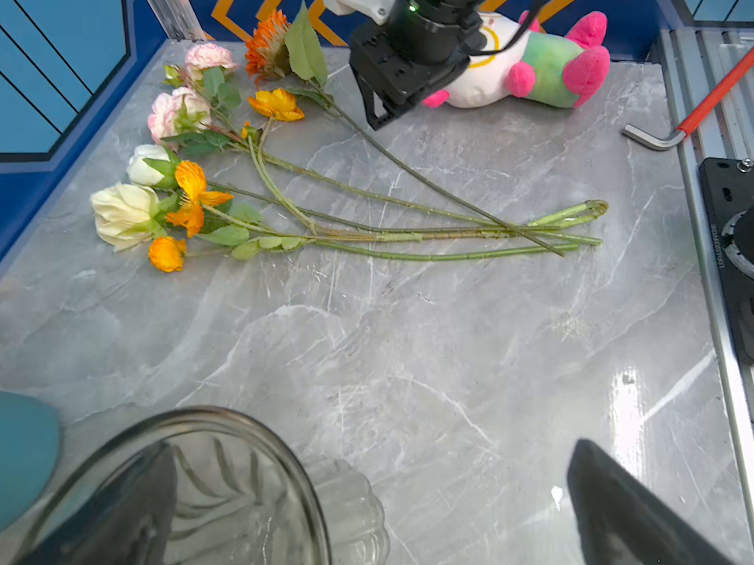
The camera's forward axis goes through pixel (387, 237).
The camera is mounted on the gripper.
How far and in which direction is the orange flower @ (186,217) from the gripper's fingertips? Give it as x, y, z in m using camera axes x right, y down, z forward.
Answer:
(-0.182, -0.066, 0.300)
How would the fingertips need to move, in m along the camera axes x right, y down, z forward, to reach the plush toy? Give x, y, z.
Answer:
(0.194, -0.215, 0.337)
